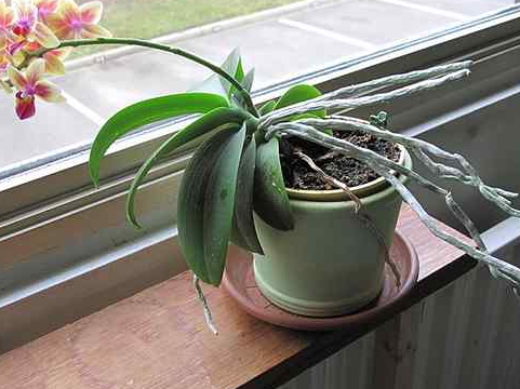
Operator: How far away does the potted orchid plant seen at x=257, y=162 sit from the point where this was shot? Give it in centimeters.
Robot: I'd say 93.8cm.
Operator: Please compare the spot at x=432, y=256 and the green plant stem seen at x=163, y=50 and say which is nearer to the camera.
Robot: The green plant stem seen at x=163, y=50, by the look of it.
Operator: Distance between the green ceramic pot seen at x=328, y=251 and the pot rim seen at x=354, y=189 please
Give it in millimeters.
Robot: Somewhere around 60mm.
